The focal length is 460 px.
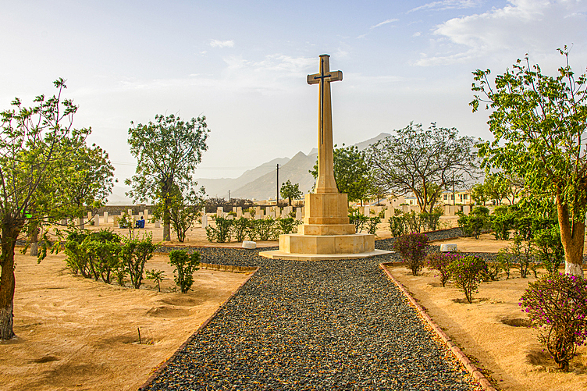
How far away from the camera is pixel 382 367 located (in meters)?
4.66

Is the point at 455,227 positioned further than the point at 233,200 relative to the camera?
No

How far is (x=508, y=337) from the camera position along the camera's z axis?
549 centimetres

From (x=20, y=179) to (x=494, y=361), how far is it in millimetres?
5941

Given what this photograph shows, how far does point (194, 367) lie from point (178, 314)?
117 inches

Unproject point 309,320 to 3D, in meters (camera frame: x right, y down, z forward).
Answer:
(0.24, 1.77, 6.62)

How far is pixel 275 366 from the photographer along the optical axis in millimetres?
4792

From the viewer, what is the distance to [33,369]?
4937 millimetres

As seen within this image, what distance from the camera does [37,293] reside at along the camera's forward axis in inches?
357

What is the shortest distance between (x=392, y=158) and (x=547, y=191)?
2227 cm

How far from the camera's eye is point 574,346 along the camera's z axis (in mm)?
4477

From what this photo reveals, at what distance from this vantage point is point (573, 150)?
24.4 ft

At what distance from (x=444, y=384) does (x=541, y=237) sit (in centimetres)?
611

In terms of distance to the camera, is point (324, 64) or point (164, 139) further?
point (164, 139)

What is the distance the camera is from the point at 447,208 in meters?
42.6

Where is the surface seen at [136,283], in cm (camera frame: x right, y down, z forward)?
(-322, 181, 984)

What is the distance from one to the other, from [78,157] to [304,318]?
387cm

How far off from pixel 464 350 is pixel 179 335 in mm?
3573

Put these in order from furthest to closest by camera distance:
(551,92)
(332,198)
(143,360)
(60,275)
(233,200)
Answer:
(233,200)
(332,198)
(60,275)
(551,92)
(143,360)

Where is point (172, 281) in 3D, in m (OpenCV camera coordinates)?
(-2.74, 1.95, 10.80)

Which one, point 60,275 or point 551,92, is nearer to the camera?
point 551,92

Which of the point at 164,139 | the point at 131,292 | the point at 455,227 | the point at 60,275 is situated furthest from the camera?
the point at 455,227

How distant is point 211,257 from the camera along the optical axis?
14797mm
